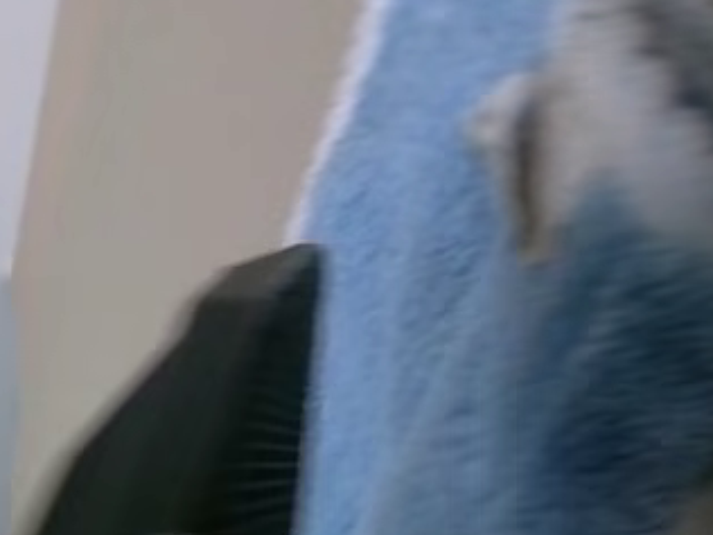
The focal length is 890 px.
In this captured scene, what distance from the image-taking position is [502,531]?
0.293 feet

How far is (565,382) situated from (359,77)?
0.244 ft

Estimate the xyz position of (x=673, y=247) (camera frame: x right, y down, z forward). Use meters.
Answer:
(0.025, -0.002, 0.068)

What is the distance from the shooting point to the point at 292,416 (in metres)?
0.082

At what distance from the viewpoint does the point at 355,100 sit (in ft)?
0.458

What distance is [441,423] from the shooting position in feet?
0.329

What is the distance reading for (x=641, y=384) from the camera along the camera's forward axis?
0.074m

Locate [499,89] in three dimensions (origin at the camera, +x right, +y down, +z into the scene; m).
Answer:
(0.016, -0.020, 0.098)

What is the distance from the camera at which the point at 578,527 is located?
0.084m

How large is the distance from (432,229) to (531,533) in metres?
0.044

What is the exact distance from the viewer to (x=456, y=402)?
0.097 meters

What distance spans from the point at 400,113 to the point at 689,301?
0.066 m

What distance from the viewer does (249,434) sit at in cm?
7.3

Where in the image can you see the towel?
(513, 341)
